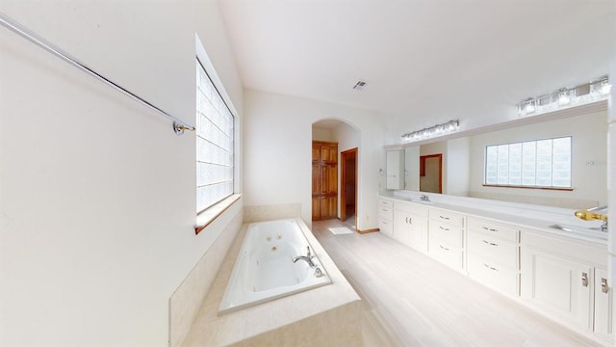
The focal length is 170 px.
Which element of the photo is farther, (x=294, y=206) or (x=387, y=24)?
(x=294, y=206)

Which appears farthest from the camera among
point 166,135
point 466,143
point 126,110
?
point 466,143

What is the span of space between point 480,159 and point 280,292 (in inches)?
113

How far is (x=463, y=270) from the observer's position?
2.02 metres

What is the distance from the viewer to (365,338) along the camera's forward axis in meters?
1.31

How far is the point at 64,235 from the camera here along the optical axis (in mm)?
367

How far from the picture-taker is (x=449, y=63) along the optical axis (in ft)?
6.39

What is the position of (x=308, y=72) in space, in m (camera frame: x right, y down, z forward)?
(0.01, -1.31, 2.20)

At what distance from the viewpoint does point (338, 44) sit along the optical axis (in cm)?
172

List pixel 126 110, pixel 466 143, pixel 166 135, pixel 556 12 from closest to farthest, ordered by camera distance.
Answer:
pixel 126 110, pixel 166 135, pixel 556 12, pixel 466 143

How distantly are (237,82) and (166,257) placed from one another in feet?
6.87

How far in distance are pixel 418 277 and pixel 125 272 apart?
2.58 meters

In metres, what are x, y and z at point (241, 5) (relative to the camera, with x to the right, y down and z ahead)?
(-0.53, -1.34, 1.34)

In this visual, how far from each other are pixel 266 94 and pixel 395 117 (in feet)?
8.19

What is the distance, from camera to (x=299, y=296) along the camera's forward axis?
1.14 m

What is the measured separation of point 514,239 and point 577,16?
194 cm

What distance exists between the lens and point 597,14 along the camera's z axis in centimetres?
135

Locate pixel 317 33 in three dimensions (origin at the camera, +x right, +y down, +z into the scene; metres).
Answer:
(0.09, -1.32, 1.59)

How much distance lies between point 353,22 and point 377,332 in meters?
2.60

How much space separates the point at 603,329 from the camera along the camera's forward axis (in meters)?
1.22

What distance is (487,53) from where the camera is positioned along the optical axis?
1.78 metres

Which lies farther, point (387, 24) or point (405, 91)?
point (405, 91)

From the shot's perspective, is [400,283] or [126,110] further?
[400,283]
